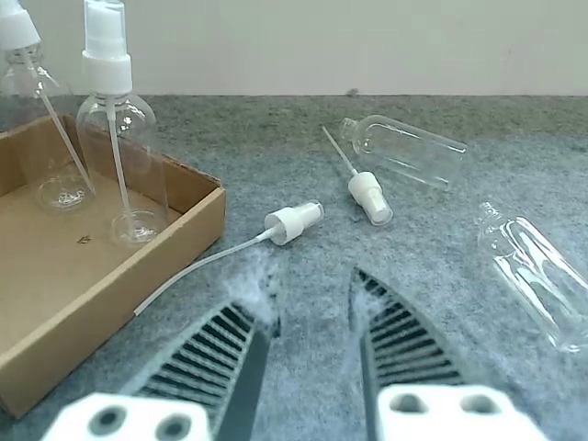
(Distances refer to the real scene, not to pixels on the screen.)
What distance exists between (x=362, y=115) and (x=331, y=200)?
155mm

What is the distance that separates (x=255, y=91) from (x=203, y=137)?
0.106m

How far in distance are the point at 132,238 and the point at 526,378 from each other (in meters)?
0.249

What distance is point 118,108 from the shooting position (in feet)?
0.702

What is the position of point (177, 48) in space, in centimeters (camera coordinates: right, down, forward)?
(-11.2, -16.6, 40.1)

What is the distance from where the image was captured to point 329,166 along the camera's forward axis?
1.194 feet

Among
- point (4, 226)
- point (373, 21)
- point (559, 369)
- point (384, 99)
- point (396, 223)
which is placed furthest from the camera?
point (384, 99)

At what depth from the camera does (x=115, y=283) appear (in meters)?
0.199

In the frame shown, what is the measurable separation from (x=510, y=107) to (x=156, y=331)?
1.582 feet

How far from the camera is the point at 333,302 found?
254 millimetres

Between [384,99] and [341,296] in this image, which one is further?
[384,99]

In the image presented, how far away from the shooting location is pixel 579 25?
0.491 metres

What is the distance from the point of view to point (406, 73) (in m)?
0.481

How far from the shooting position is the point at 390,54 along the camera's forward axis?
1.507ft

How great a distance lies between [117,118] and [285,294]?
137mm

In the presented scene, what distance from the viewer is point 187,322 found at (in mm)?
232

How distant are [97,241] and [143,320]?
0.070 m

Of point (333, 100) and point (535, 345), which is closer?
point (535, 345)

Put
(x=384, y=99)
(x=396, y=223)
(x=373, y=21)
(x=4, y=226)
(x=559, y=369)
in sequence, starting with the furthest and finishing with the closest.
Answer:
1. (x=384, y=99)
2. (x=373, y=21)
3. (x=396, y=223)
4. (x=4, y=226)
5. (x=559, y=369)

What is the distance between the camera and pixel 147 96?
42.0 cm

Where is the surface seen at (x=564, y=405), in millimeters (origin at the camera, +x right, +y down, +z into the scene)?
(145, 99, 221)

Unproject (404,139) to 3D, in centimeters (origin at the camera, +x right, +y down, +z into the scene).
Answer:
(11.1, -8.2, 41.5)

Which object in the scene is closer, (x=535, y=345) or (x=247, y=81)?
(x=535, y=345)
